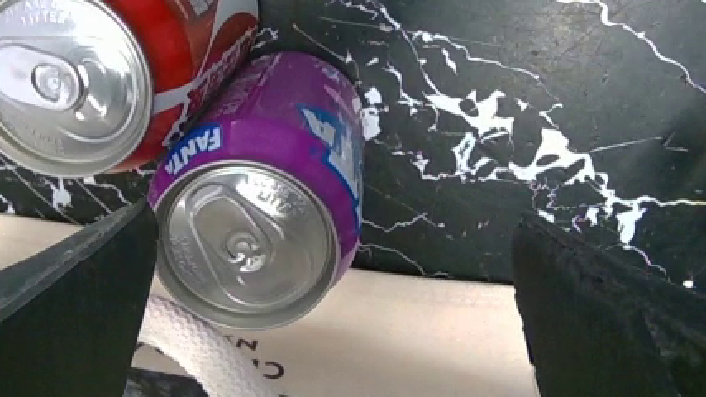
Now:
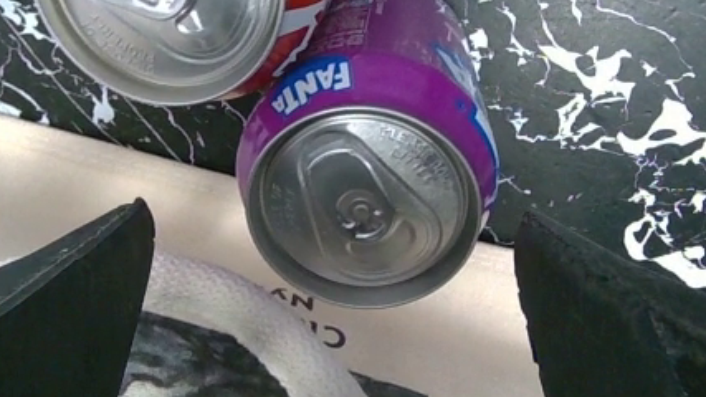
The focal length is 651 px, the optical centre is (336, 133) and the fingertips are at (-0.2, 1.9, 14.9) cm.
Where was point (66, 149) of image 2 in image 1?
[32, 234]
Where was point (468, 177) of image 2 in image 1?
[322, 210]
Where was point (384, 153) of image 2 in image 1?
[252, 196]
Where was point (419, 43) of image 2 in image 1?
[287, 106]
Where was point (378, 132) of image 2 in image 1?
[244, 180]
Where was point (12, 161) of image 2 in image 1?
out of view
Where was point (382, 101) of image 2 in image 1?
[244, 155]
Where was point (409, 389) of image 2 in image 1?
out of view
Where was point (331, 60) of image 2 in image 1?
[208, 127]
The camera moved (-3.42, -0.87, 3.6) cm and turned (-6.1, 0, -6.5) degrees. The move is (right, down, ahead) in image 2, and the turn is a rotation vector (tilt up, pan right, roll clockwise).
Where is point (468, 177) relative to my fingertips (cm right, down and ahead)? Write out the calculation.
Same point in image 1: (322, 210)
Lens distortion: small
Corrected for the turn = (322, 210) rotated by (6.1, 0, 6.5) degrees = (317, 138)
Parallax in x = 317 - 468 = -151 px
Pixels from centre = 317 - 336 = -19 px
Depth = (focal length * move right - pixels from centre * move ahead) / parallax = (651 * (-3.42) - (-19) * 3.6) / (-151) = (-2226.42 - (-68.4)) / (-151) = -2158.02 / (-151) = 14.3 cm
Right of the camera = (x - centre x) * depth / focal length = (468 - 336) * 14.3 / 651 = 2.9 cm
Down from the camera = (y - centre y) * depth / focal length = (177 - 133) * 14.3 / 651 = 1.0 cm
From the fingertips = (right, down, depth) - fingertips = (2.9, 1.0, 14.3) - (-0.2, 1.9, 14.9) = (3.1, -0.9, -0.6) cm
If I closed now, would that point be between the fingertips? maybe
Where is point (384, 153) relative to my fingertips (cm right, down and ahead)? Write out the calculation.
Same point in image 1: (252, 196)
Lens distortion: small
Corrected for the turn = (252, 196) rotated by (6.1, 0, 6.5) degrees = (250, 117)
Parallax in x = 250 - 384 = -134 px
Pixels from centre = 250 - 336 = -86 px
Depth = (focal length * move right - pixels from centre * move ahead) / parallax = (651 * (-3.42) - (-86) * 3.6) / (-134) = (-2226.42 - (-309.6)) / (-134) = -1916.82 / (-134) = 14.3 cm
Right of the camera = (x - centre x) * depth / focal length = (384 - 336) * 14.3 / 651 = 1.1 cm
Down from the camera = (y - centre y) * depth / focal length = (153 - 133) * 14.3 / 651 = 0.4 cm
From the fingertips = (right, down, depth) - fingertips = (1.1, 0.4, 14.3) - (-0.2, 1.9, 14.9) = (1.3, -1.5, -0.6) cm
If I closed now, would that point be between the fingertips? maybe
